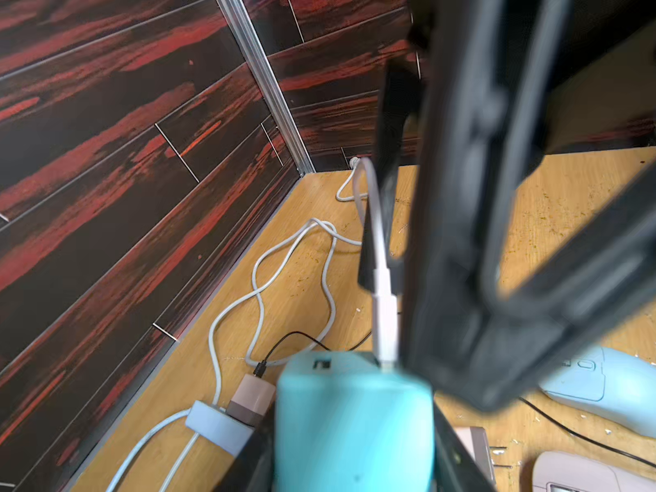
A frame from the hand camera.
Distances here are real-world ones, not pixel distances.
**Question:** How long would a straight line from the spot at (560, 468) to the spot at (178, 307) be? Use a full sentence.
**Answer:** The distance from the spot at (560, 468) to the spot at (178, 307) is 0.560 meters.

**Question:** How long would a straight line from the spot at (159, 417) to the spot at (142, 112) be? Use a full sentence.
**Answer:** The distance from the spot at (159, 417) to the spot at (142, 112) is 0.434 meters.

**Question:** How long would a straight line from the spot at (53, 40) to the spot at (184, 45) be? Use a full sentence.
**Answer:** The distance from the spot at (53, 40) to the spot at (184, 45) is 0.185 meters.

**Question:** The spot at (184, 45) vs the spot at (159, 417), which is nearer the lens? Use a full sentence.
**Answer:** Of the spot at (184, 45) and the spot at (159, 417), nearest the camera position is the spot at (159, 417).

